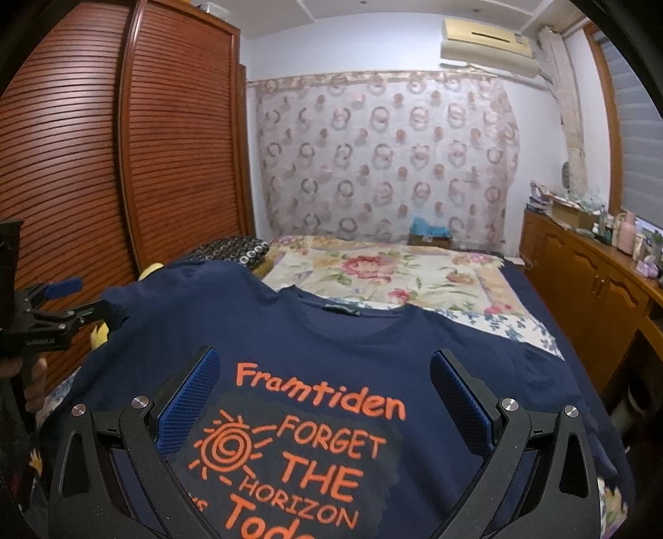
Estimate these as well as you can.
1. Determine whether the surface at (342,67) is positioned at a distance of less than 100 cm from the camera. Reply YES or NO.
NO
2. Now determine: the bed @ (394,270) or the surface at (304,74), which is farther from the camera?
the surface at (304,74)
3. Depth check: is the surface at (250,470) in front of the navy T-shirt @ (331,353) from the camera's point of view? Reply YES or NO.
YES
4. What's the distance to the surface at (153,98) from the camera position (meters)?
about 0.638 m
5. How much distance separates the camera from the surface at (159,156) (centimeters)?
about 76.3 cm
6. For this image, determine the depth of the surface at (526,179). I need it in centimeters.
about 155.2 cm
